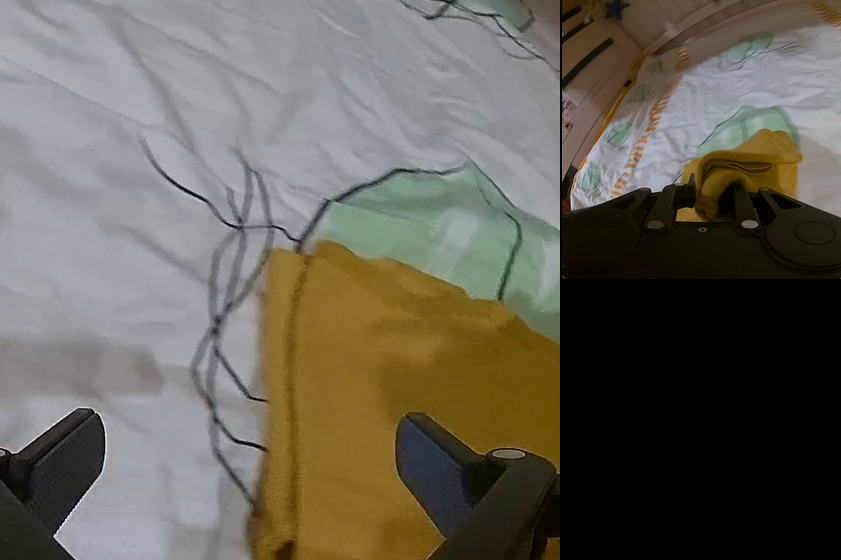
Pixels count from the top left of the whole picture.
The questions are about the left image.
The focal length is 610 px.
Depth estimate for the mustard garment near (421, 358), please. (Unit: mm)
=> about 303 mm
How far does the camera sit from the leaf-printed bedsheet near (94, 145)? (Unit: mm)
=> about 294 mm
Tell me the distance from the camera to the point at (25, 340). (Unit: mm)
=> about 223 mm
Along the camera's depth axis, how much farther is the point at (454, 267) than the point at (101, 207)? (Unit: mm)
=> about 71 mm
